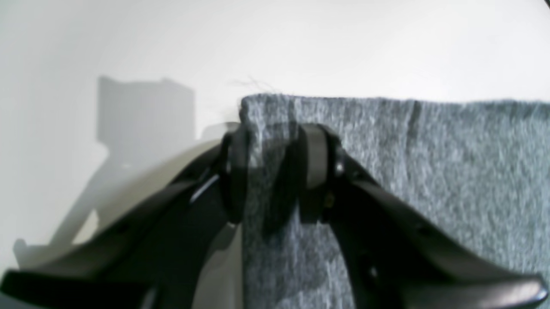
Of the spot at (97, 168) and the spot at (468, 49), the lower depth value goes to the spot at (97, 168).
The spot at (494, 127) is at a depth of 12 centimeters.
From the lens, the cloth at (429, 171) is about 12 centimeters away.
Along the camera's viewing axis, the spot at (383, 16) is 13 centimeters out.
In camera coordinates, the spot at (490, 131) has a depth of 12 centimeters.
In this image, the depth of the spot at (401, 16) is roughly 13 centimeters.
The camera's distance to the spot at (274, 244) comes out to 10 centimeters.
